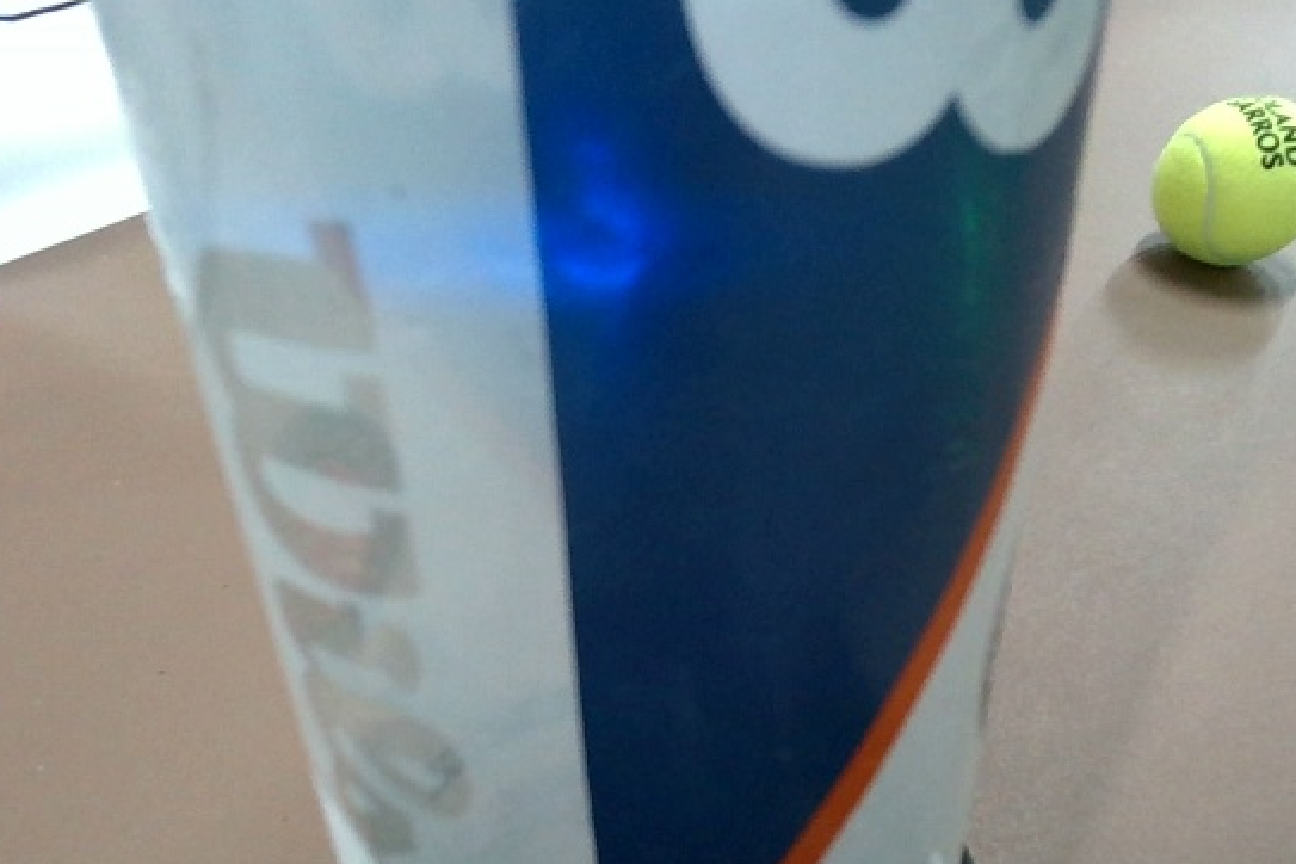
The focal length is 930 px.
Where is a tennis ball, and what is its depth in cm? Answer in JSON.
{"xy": [1247, 168], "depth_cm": 36.2}
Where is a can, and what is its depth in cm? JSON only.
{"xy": [616, 287], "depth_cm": 5.6}
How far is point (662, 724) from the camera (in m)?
0.07
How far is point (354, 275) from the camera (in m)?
0.06
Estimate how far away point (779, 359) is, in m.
0.06
